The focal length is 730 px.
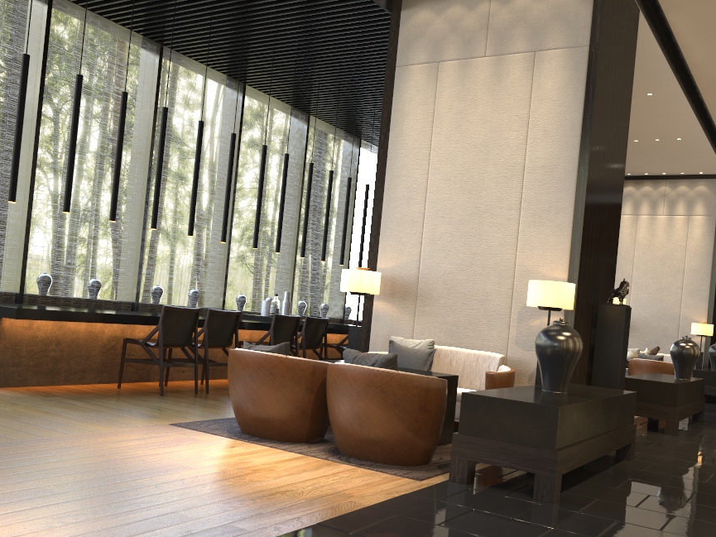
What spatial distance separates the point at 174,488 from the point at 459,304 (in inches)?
149

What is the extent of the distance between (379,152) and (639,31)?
3.14 meters

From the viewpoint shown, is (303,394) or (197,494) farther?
(303,394)

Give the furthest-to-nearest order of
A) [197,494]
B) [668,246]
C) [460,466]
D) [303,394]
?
[668,246] → [303,394] → [460,466] → [197,494]

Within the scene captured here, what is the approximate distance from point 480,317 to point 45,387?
3922mm

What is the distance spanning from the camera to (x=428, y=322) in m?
6.88

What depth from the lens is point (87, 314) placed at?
6.56m

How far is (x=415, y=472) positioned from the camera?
14.1ft

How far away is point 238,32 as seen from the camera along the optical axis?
851cm

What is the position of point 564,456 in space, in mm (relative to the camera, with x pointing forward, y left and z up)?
(3929, -1128, -1027)

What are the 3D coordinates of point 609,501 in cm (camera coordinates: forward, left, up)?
(399, -141, -130)

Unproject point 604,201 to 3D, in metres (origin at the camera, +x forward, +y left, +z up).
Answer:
(6.68, -2.26, 0.61)

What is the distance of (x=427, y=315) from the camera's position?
689cm

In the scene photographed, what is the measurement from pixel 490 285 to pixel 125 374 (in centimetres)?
372

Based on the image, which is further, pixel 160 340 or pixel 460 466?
pixel 160 340

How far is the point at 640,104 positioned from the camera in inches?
403

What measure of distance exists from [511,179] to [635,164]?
8173mm

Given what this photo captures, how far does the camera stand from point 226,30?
8.47m

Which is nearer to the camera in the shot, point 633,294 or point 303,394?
point 303,394

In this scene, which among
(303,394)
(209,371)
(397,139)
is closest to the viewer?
(303,394)

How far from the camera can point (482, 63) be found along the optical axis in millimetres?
6858

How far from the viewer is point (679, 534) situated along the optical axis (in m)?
3.41

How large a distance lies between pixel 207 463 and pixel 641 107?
8602 mm
